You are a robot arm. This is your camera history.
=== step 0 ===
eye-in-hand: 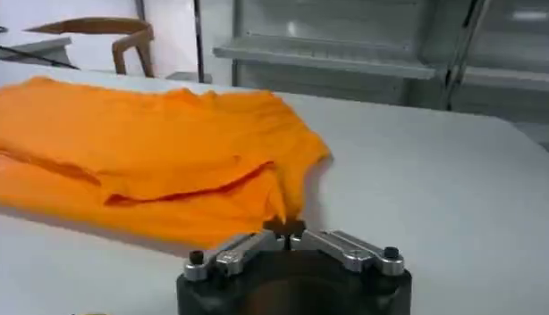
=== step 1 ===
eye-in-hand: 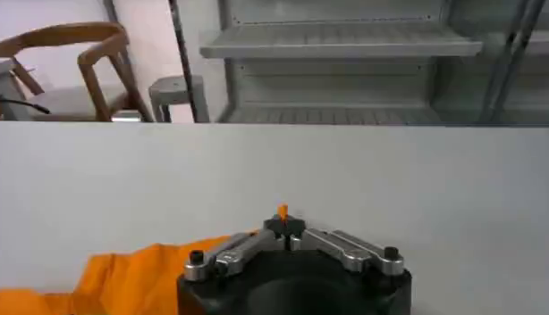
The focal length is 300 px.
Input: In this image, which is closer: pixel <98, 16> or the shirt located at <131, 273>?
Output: The shirt located at <131, 273>
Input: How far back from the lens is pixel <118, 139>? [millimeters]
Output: Approx. 345 mm
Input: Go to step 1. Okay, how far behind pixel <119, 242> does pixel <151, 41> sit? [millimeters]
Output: Approx. 1440 mm
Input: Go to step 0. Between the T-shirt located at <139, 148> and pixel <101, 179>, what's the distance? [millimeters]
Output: Approx. 73 mm
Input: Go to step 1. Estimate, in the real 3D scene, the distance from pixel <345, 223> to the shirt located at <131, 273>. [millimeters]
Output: Approx. 150 mm
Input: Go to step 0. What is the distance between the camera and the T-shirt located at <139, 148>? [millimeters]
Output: Approx. 360 mm
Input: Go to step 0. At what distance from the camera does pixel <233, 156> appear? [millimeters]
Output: Approx. 346 mm
